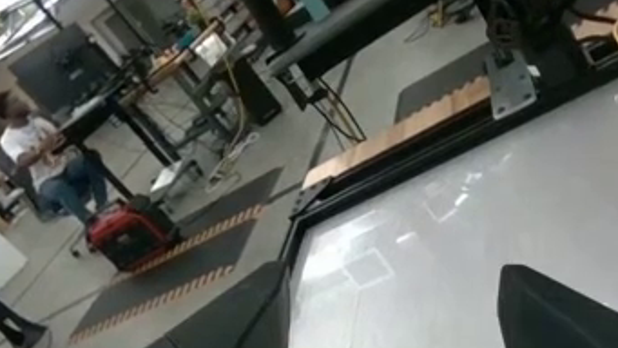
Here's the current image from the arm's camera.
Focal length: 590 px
Q1. Looking at this photo, what's the depth of pixel (153, 40)? Reply in plain English.
A1. 477 cm or so.

Q2. Of pixel (341, 26) and pixel (220, 278), which lies nearer to the camera? Reply in plain English.
A2. Pixel (341, 26) is in front.

Q3. Which is nearer in depth, pixel (203, 73) or pixel (24, 133)? Reply in plain English.
A3. Pretty sure it's pixel (24, 133).

Q4. Depth estimate for pixel (96, 341), please. Reply in plain English.
A4. Maybe 334 cm.

Q5. I'd like the distance from the camera to pixel (113, 0). Reply in plain English.
A5. Looks like 465 cm.

Q6. How far is it from pixel (220, 278) over to pixel (341, 26)? Reply in plain English.
A6. roughly 223 cm

Q7. How far is pixel (24, 133) located from pixel (153, 40)? Reply in plain English.
A7. Just about 131 cm.

